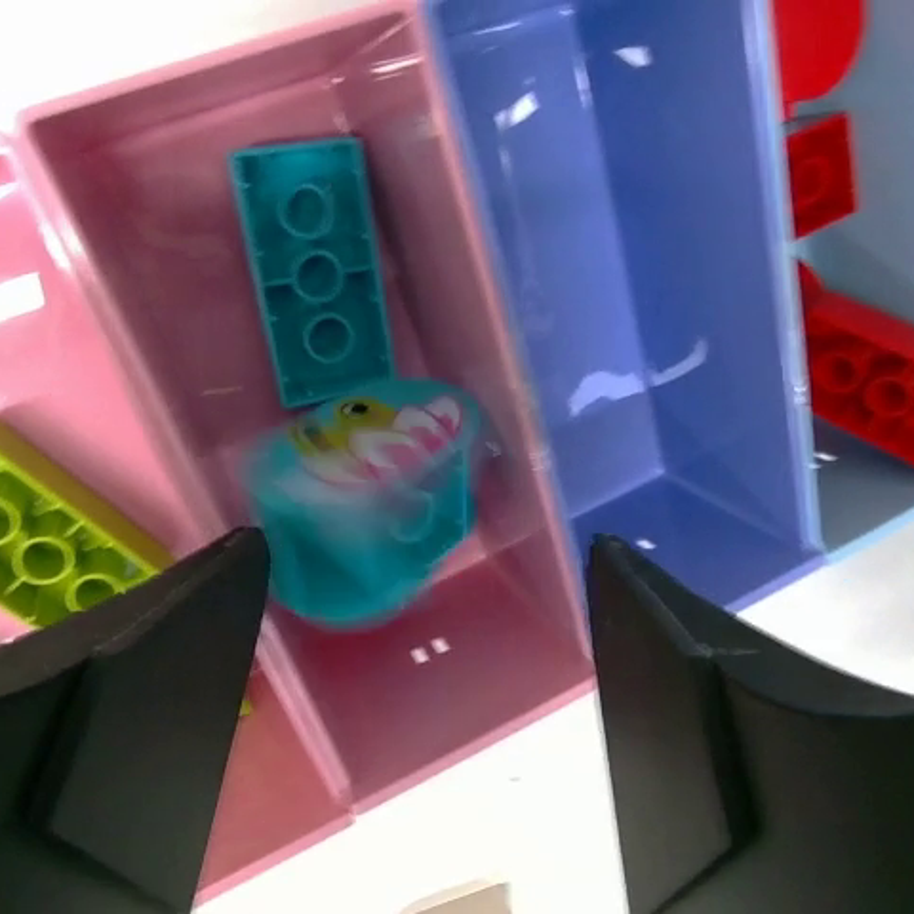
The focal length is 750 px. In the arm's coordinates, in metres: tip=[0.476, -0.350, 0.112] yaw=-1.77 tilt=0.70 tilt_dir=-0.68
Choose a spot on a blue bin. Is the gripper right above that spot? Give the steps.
Blue bin: pixel (619, 119)
Where the gripper would land: (387, 514)
Offset right in the picture ≈ 0.084 m
Offset up in the picture ≈ 0.094 m
Picture right, in the arm's axes = (cos(yaw), sin(yaw)) = (cos(-1.77), sin(-1.77)) = (-0.198, -0.980)
Picture up, in the arm's axes = (-sin(yaw), cos(yaw)) = (0.980, -0.198)
Move = offset right × picture right + offset up × picture up = 0.084 × (-0.198, -0.980) + 0.094 × (0.980, -0.198) = (0.075, -0.101) m
Target = tip + move = (0.476, -0.350) + (0.075, -0.101) = (0.551, -0.451) m
Length of the move = √(0.075² + (-0.101)²) = 0.126 m
Lined up (within 0.02 m)? 0.126 ≥ 0.02, so no
